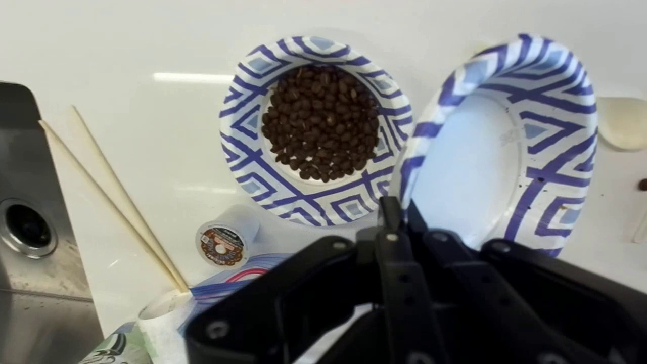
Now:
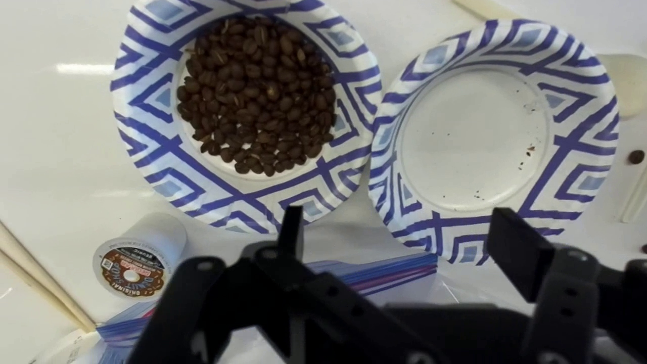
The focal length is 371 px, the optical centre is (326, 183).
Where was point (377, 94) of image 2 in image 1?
[408, 126]
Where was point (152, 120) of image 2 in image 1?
[244, 137]
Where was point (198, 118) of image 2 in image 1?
[276, 136]
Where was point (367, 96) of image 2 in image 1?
[400, 127]
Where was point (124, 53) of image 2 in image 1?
[231, 93]
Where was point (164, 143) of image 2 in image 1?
[250, 154]
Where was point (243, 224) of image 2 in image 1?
[303, 218]
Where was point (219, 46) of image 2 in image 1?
[294, 86]
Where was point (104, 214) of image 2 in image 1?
[202, 203]
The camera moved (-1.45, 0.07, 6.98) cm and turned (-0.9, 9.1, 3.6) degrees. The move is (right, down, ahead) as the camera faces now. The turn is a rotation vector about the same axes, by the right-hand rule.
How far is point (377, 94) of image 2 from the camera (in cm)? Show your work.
In image 1: (408, 126)
Lens distortion: small
With the camera's turn undone = (408, 126) rotated by (0.9, -9.1, -3.6) degrees = (344, 118)
Shift in x = 344 - 377 = -33 px
Pixels from centre = 344 - 326 = 18 px
Depth = (focal length * move right - pixels from centre * move ahead) / shift = (371 * (-1.45) - 18 * 6.98) / (-33) = (-537.95 - 125.64) / (-33) = -663.59 / (-33) = 20.1 cm
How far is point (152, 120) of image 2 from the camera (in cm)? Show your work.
In image 1: (244, 137)
Lens distortion: small
With the camera's turn undone = (244, 137) rotated by (0.9, -9.1, -3.6) degrees = (176, 136)
Shift in x = 176 - 152 = 24 px
Pixels from centre = 176 - 326 = -150 px
Depth = (focal length * move right - pixels from centre * move ahead) / shift = (371 * (-1.45) - (-150) * 6.98) / 24 = (-537.95 - (-1047)) / 24 = 509.05 / 24 = 21.2 cm
